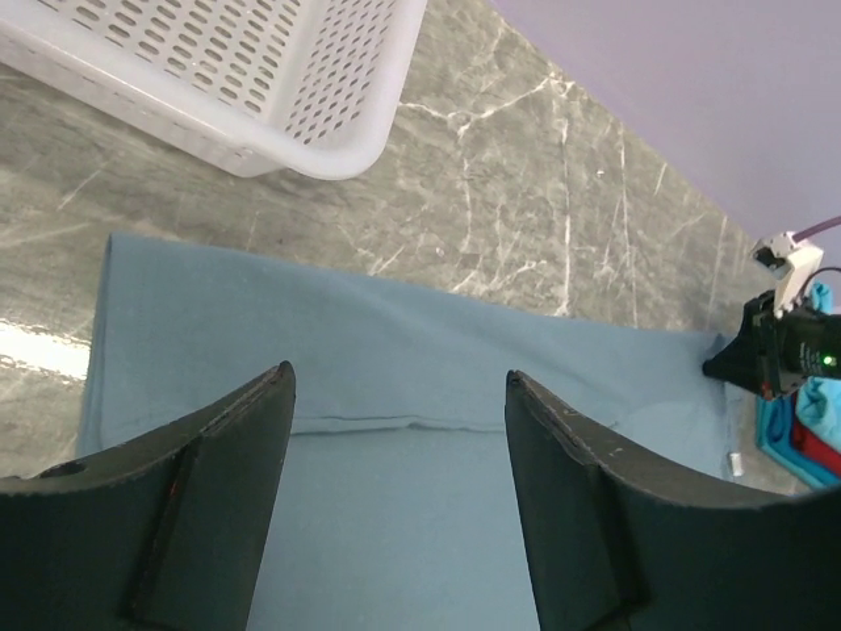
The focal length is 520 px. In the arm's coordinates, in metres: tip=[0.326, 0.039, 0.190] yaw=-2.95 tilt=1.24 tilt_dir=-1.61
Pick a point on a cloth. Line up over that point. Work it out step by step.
Cloth: at (396, 533)
Going straight down, the gripper lands at: (232, 420)
Gap right in the picture ≈ 0.114 m
Gap up in the picture ≈ -0.065 m
Picture right, in the arm's axes = (cos(yaw), sin(yaw)) = (cos(-2.95), sin(-2.95)) = (-0.982, -0.190)
Picture up, in the arm's axes = (-sin(yaw), cos(yaw)) = (0.190, -0.982)
Move = gap right × picture right + gap up × picture up = 0.114 × (-0.982, -0.190) + (-0.065) × (0.190, -0.982) = (-0.124, 0.042) m
Target = tip + move = (0.326, 0.039) + (-0.124, 0.042) = (0.202, 0.081) m
Distance to move = √((-0.124)² + 0.042²) = 0.131 m
Lined up before moving (within 0.02 m)? 0.131 ≥ 0.02, so no
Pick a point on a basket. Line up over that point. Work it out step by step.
Basket: at (258, 86)
Going straight down, the gripper lands at: (232, 420)
Gap right in the picture ≈ -0.013 m (measured in the arm's xy plane; from this camera angle, the point appears right of the landing spot)
Gap up in the picture ≈ 0.210 m
Picture right, in the arm's axes = (cos(yaw), sin(yaw)) = (cos(-2.95), sin(-2.95)) = (-0.982, -0.190)
Picture up, in the arm's axes = (-sin(yaw), cos(yaw)) = (0.190, -0.982)
Move = gap right × picture right + gap up × picture up = -0.013 × (-0.982, -0.190) + 0.210 × (0.190, -0.982) = (0.053, -0.204) m
Target = tip + move = (0.326, 0.039) + (0.053, -0.204) = (0.379, -0.165) m
Distance to move = √(0.053² + (-0.204)²) = 0.211 m
Lined up before moving (within 0.02 m)? 0.211 ≥ 0.02, so no
